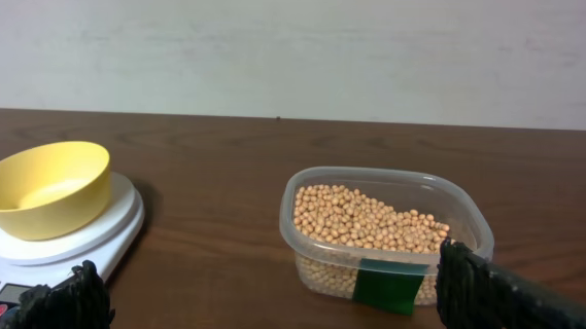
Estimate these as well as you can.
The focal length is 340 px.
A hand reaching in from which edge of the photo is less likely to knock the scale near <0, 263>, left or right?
right
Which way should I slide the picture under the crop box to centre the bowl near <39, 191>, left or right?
right
